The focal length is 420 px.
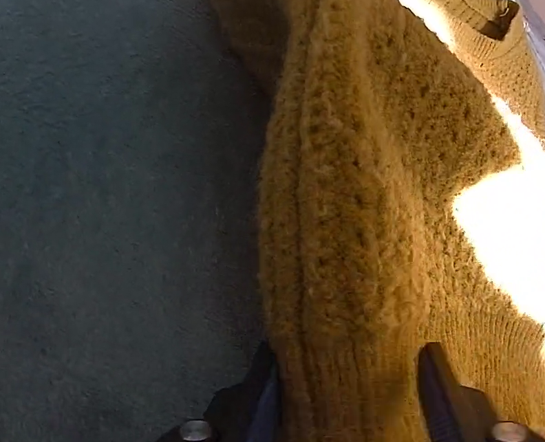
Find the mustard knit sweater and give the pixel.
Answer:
(397, 168)

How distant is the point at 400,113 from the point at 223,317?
0.090m

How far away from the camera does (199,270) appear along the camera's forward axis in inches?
5.14

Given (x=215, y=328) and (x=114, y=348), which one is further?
(x=215, y=328)

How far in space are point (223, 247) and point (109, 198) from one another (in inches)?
1.62

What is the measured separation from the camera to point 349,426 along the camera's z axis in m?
0.105

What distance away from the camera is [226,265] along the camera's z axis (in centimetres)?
13.7

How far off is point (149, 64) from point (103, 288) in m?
0.085

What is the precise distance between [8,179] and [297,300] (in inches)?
3.47

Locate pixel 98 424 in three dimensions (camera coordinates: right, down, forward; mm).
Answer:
(-47, 51, 94)

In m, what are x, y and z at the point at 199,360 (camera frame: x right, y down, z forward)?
(-0.023, 0.040, 0.119)

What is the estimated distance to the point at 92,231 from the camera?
0.114 metres

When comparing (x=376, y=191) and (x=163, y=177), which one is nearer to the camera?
(x=376, y=191)

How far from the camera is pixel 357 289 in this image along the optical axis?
0.107m

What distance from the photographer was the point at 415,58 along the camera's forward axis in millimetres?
135

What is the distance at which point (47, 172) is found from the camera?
0.363 feet

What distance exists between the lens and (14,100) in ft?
0.361
